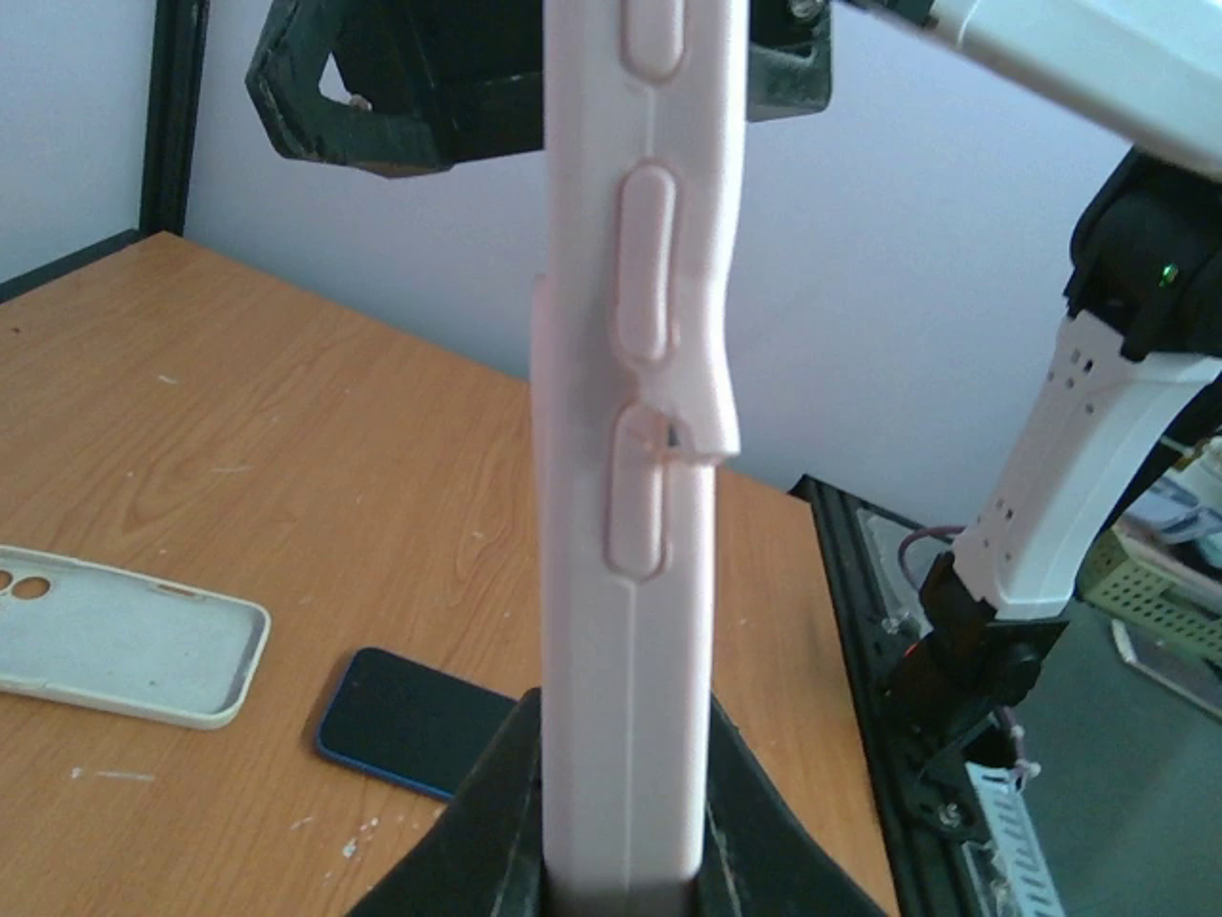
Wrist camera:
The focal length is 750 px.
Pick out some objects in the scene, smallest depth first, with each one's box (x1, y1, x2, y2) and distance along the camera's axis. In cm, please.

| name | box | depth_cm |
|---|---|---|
| white phone case | [0, 546, 269, 730] | 37.0 |
| black smartphone | [317, 648, 516, 799] | 40.2 |

